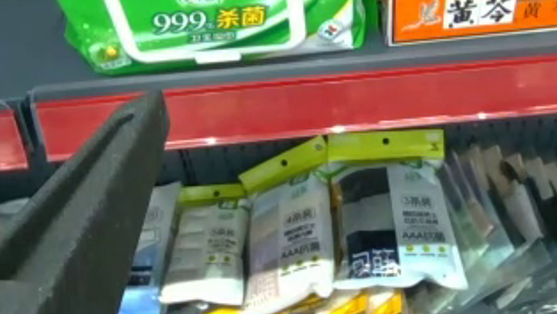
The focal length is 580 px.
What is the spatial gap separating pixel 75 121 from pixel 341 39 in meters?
0.192

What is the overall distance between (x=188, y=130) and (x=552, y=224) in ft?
2.461

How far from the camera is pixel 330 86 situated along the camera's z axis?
1.348 ft

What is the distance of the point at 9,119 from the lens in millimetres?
418

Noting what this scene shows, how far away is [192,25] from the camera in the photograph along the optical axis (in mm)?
381

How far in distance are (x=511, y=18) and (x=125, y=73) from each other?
27.8 cm

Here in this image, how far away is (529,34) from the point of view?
0.412 metres

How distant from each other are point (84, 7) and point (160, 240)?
0.494m

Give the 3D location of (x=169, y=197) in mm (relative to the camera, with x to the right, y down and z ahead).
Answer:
(-155, 58, 871)

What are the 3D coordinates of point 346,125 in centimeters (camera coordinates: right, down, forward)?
(5.1, -2.4, 43.0)

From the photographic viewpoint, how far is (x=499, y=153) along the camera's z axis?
2.992ft

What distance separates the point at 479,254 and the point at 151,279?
468 mm

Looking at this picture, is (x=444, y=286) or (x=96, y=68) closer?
(x=96, y=68)

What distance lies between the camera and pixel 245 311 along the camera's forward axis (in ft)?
2.587

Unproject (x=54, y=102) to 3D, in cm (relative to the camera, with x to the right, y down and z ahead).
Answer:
(-15.1, -3.8, 41.3)

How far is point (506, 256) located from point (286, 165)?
0.366 meters

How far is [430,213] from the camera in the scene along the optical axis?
79.7 centimetres

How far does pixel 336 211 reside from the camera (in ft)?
2.699

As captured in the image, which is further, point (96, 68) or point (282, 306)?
point (282, 306)

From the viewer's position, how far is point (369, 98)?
41.9cm

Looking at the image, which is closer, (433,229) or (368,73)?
(368,73)
